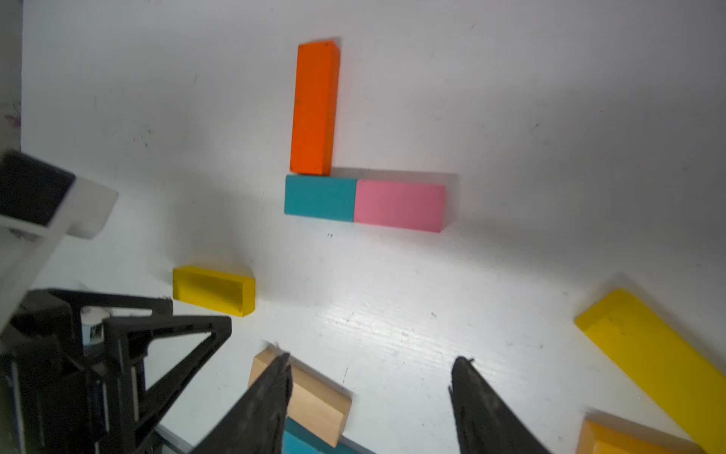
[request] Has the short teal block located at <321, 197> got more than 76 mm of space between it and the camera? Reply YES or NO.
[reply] YES.
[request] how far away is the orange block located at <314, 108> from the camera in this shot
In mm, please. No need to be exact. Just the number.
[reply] 179
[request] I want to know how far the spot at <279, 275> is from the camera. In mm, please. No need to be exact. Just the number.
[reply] 210
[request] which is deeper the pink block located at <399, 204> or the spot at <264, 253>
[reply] spot at <264, 253>
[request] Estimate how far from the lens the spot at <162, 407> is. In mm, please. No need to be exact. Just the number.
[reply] 149
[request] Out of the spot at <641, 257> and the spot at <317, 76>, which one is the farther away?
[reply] spot at <317, 76>
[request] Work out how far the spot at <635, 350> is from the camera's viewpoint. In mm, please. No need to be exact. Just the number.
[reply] 126
